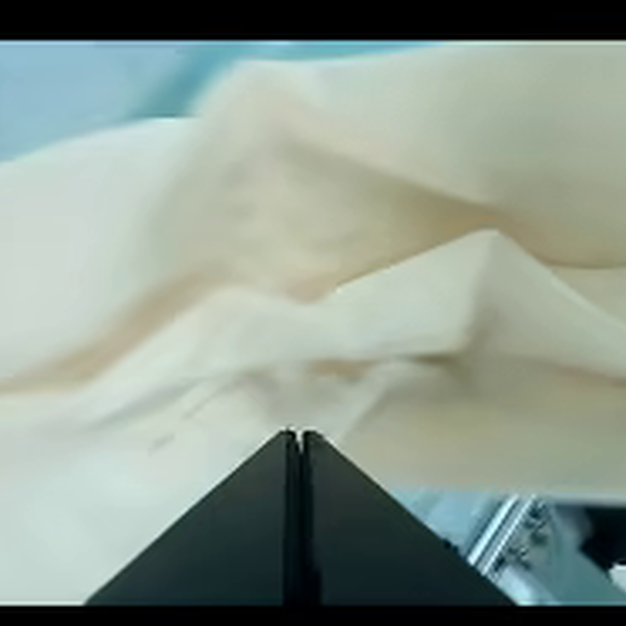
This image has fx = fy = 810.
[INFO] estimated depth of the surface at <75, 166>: 26 cm
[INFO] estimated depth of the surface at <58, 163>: 25 cm
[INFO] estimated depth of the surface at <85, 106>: 26 cm
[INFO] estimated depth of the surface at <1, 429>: 27 cm
